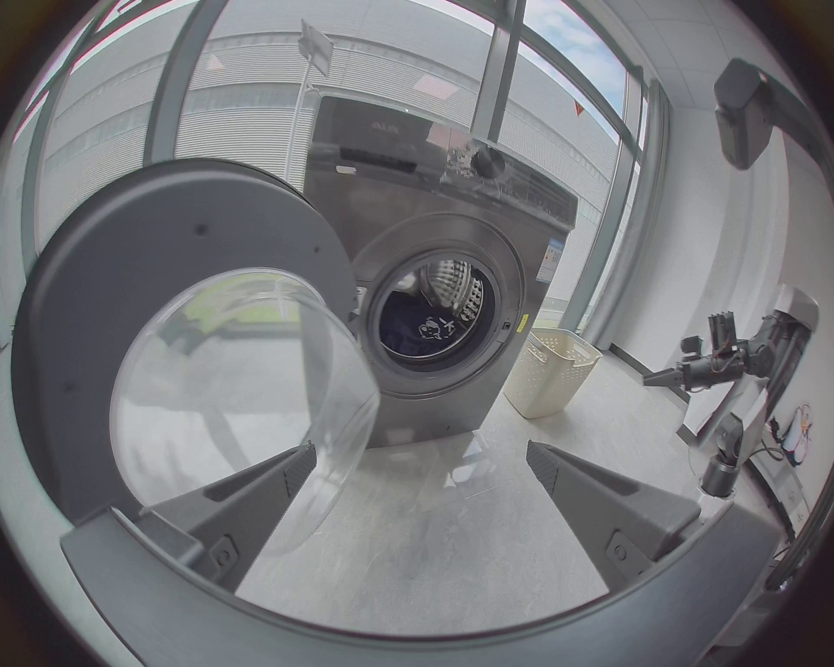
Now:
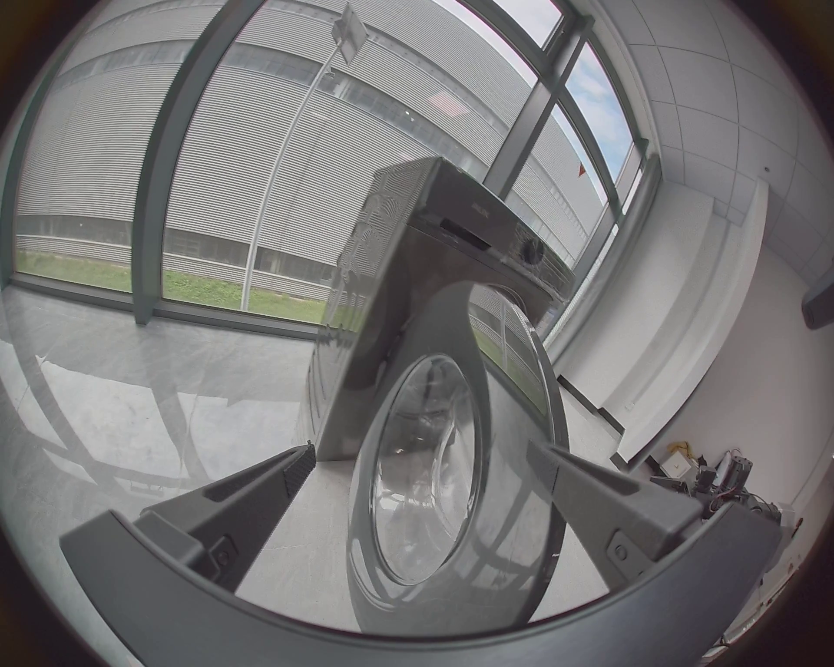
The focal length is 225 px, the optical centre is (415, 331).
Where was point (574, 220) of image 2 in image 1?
[585, 164]
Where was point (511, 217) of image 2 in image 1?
[440, 128]
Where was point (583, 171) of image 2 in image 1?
[581, 109]
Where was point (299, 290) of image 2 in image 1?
hidden
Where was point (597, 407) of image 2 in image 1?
[657, 374]
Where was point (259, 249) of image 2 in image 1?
hidden
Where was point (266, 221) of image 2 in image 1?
hidden
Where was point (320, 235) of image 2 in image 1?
hidden
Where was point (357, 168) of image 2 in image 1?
hidden
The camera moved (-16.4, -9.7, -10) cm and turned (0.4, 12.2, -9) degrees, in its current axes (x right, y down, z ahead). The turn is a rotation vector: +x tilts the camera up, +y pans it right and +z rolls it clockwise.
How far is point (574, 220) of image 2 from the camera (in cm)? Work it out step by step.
In image 1: (585, 164)
Lens distortion: too large to triangulate
Depth: about 155.9 cm
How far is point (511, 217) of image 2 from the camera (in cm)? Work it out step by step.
In image 1: (440, 128)
Lens distortion: too large to triangulate
Depth: about 39.1 cm
